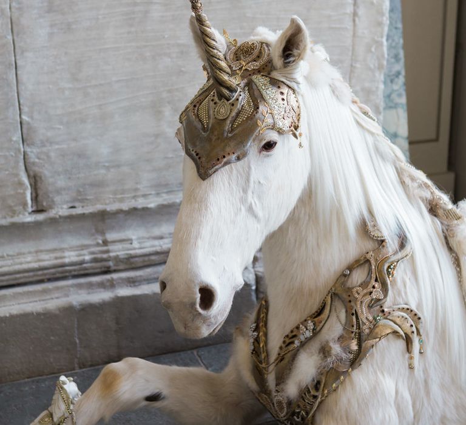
1. What's the z-distance of the spot at (204, 179) from the camera?
2.16 m.
2. Range to the gold embroidered harness at (351, 338)?
2.30 m.
3. Work out how far the spot at (220, 246) is from the camera's viewpoint.
2.15 m.
